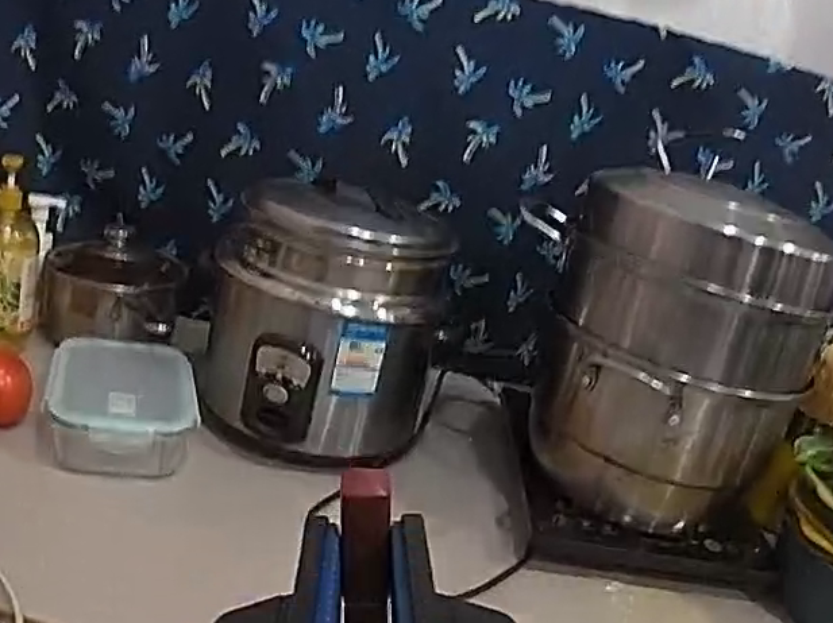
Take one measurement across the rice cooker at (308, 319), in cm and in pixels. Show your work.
Actual size: about 23.5 cm
Edge pixels: (214, 304), (439, 341)
Size in pixels = sqrt((439 - 214)^2 + (341 - 304)^2) = 228 px
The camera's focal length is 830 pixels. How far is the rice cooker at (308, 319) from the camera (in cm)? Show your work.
Depth = focal length * actual size / size in pixels = 830 * 23.5 / 228 = 85.5 cm
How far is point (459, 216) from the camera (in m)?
1.06
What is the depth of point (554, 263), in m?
1.08
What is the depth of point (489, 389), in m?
1.16
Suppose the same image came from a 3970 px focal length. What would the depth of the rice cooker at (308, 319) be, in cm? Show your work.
Depth = focal length * actual size / size in pixels = 3970 * 23.5 / 228 = 409.2 cm
